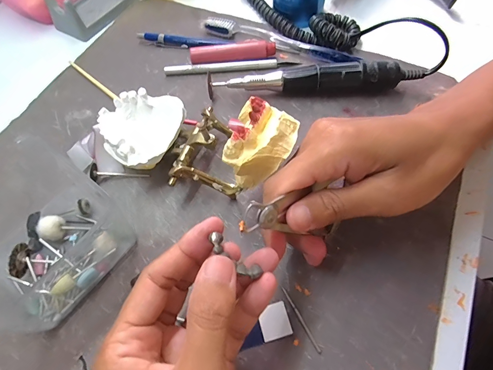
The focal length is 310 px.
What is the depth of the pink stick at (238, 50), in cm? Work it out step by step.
Opposite edges: (189, 55), (276, 48)
Real span ≈ 8.9 cm
Apparent span = √((276 − 189)² + (55 − 48)²) = 87 px
Distance = focal length × real span / apparent span = 310 × 8.9 / 87 = 31.7 cm
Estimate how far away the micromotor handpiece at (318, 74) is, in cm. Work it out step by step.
Opposite edges: (211, 83), (427, 73)
Real span ≈ 20.1 cm
Apparent span = √((427 − 211)² + (83 − 73)²) = 216 px
Distance = focal length × real span / apparent span = 310 × 20.1 / 216 = 28.8 cm
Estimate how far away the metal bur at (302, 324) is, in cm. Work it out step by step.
Opposite edges: (282, 286), (320, 354)
Real span ≈ 5.1 cm
Apparent span = √((320 − 282)² + (354 − 286)²) = 78 px
Distance = focal length × real span / apparent span = 310 × 5.1 / 78 = 20.3 cm
